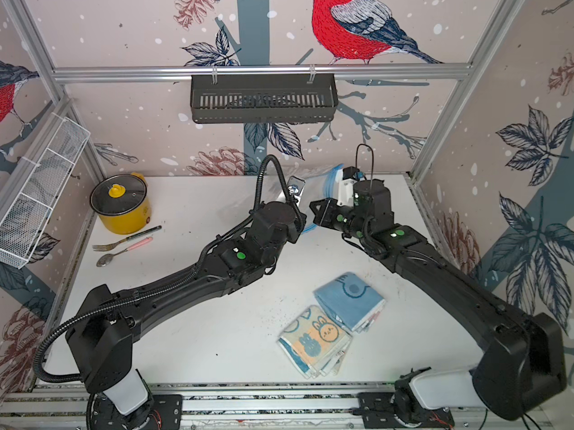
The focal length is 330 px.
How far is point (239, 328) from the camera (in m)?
0.876
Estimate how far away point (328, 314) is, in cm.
89.1
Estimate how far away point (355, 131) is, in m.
1.138
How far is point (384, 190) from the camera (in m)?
0.612
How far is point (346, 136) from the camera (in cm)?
115.2
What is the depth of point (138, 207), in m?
0.990
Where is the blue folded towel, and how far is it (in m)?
(350, 299), 0.904 m
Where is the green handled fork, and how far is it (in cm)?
(98, 248), 102.9 cm
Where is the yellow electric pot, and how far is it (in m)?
(121, 201), 1.090 m
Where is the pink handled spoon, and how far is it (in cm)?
(107, 258), 101.5 cm
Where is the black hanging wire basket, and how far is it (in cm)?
(213, 101), 94.8 cm
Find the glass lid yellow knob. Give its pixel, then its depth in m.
(120, 194), 0.996 m
